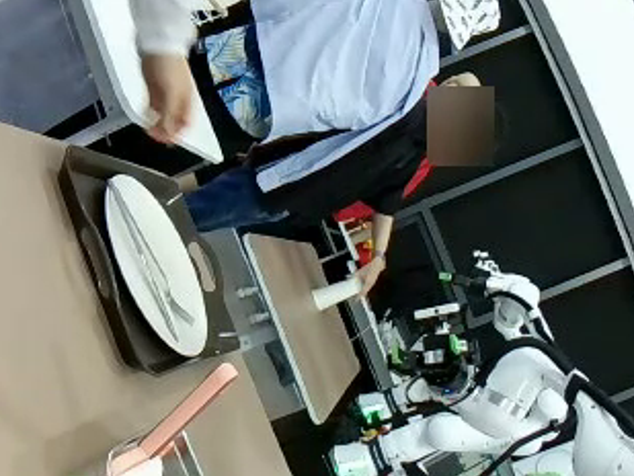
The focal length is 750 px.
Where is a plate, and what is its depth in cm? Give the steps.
Location: (130, 197)
Edge pixels: (120, 177), (191, 356)
Size in the image = √((191 − 120)² + (356 − 177)²) = 193 px
True size ≈ 24.9 cm
Distance = focal length × true size / size in the image = 750 × 24.9 / 193 = 96.8 cm
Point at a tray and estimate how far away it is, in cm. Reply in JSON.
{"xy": [85, 171], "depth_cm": 87.4}
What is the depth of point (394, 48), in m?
1.945
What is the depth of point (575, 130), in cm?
416.6
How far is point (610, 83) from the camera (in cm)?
386.4
